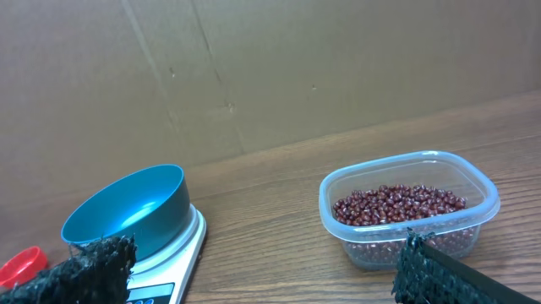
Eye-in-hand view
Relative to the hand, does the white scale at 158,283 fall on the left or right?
left
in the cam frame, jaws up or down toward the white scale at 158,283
down
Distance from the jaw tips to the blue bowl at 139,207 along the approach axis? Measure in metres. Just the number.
0.298
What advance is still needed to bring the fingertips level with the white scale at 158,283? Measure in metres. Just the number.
0.159
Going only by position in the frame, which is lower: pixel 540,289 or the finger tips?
pixel 540,289
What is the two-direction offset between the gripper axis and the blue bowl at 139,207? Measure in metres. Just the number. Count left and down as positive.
[+0.214, +0.201]
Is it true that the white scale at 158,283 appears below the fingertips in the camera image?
yes
